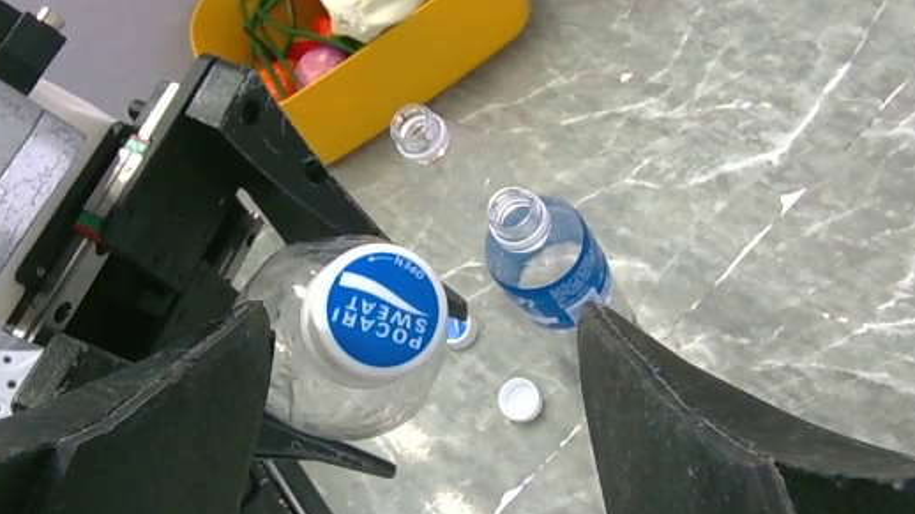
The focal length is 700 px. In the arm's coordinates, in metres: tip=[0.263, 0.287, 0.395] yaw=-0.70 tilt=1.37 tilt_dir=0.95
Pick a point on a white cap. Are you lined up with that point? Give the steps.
White cap: pixel (521, 398)
Going straight down, the gripper lands at: (420, 320)
Gap right in the image ≈ -0.092 m, after correcting for the viewing angle (in raw pixels, the point is right of the landing spot)
Gap up in the image ≈ 0.081 m, after correcting for the viewing angle (in raw pixels, the point is below the landing spot)
Image right, in the arm's axes = (cos(yaw), sin(yaw)) = (cos(-0.70), sin(-0.70)) = (0.765, -0.644)
Image up, in the arm's axes = (-sin(yaw), cos(yaw)) = (0.644, 0.765)
Move = gap right · image right + gap up · image up = -0.092 · (0.765, -0.644) + 0.081 · (0.644, 0.765) = (-0.018, 0.121) m
Target = tip + move = (0.263, 0.287) + (-0.018, 0.121) = (0.245, 0.408) m
Length of the move = √((-0.018)² + 0.121²) = 0.122 m
Lined up (within 0.02 m)? 0.122 ≥ 0.02, so no
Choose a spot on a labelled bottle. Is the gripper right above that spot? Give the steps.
Labelled bottle: pixel (355, 304)
Going straight down, the gripper lands at: (420, 320)
Gap right in the image ≈ -0.011 m
Gap up in the image ≈ 0.002 m
Image right, in the arm's axes = (cos(yaw), sin(yaw)) = (cos(-0.70), sin(-0.70)) = (0.765, -0.644)
Image up, in the arm's axes = (-sin(yaw), cos(yaw)) = (0.644, 0.765)
Move = gap right · image right + gap up · image up = -0.011 · (0.765, -0.644) + 0.002 · (0.644, 0.765) = (-0.007, 0.009) m
Target = tip + move = (0.263, 0.287) + (-0.007, 0.009) = (0.256, 0.296) m
Length of the move = √((-0.007)² + 0.009²) = 0.011 m
Lined up (within 0.02 m)? 0.011 < 0.02, so yes
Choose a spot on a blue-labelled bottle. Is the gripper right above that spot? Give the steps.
Blue-labelled bottle: pixel (548, 264)
Going straight down, the gripper lands at: (420, 320)
Gap right in the image ≈ -0.023 m, after correcting for the viewing angle (in raw pixels, the point is right of the landing spot)
Gap up in the image ≈ 0.110 m
Image right, in the arm's axes = (cos(yaw), sin(yaw)) = (cos(-0.70), sin(-0.70)) = (0.765, -0.644)
Image up, in the arm's axes = (-sin(yaw), cos(yaw)) = (0.644, 0.765)
Move = gap right · image right + gap up · image up = -0.023 · (0.765, -0.644) + 0.110 · (0.644, 0.765) = (0.053, 0.099) m
Target = tip + move = (0.263, 0.287) + (0.053, 0.099) = (0.316, 0.386) m
Length of the move = √(0.053² + 0.099²) = 0.112 m
Lined up (within 0.02 m)? 0.112 ≥ 0.02, so no
